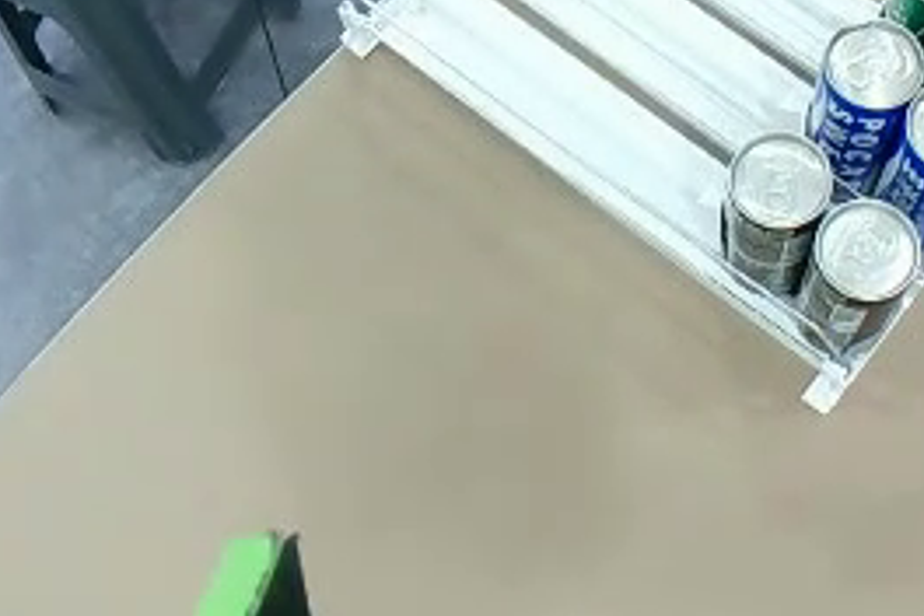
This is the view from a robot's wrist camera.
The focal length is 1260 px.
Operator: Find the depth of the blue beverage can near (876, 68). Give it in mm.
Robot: 618 millimeters
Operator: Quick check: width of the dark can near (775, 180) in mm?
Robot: 46 millimeters
